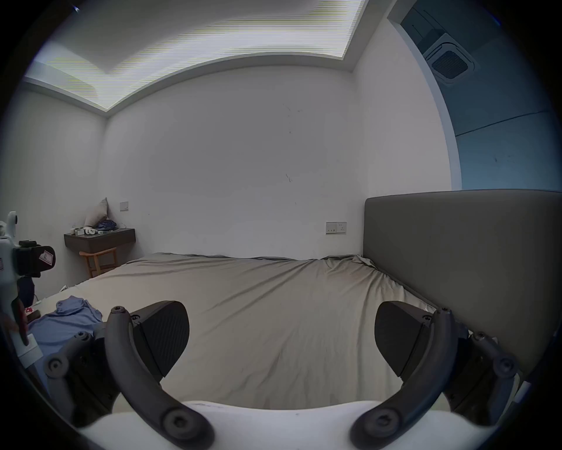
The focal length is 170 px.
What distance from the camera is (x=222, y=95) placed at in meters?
1.198

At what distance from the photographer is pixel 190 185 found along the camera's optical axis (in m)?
1.297

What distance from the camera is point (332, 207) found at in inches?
51.37

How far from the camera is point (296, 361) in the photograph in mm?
365

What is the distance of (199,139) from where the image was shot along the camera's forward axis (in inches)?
49.24

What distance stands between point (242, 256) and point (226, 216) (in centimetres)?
35.3

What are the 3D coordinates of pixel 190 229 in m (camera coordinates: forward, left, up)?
(1.337, 0.803, -0.037)

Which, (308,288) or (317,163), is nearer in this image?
(308,288)

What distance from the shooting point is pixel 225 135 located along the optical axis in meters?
1.247

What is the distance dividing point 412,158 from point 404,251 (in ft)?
1.732

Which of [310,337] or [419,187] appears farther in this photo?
[419,187]

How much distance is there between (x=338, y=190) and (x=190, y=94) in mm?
1749

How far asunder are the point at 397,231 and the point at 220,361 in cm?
103.7

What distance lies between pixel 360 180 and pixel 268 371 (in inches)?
55.19

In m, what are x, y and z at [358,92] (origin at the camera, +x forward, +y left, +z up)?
(1.169, -0.757, 1.297)

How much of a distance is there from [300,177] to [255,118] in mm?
657

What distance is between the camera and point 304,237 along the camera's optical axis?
1335 millimetres

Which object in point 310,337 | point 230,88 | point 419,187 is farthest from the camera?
point 230,88

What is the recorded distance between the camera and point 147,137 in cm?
123.5

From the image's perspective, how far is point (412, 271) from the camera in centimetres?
65.8

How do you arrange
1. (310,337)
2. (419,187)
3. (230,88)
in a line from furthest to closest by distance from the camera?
(230,88) > (419,187) > (310,337)

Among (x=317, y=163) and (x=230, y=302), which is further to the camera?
(x=317, y=163)

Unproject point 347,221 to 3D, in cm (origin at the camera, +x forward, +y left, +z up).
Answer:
(131.6, -55.2, 2.9)
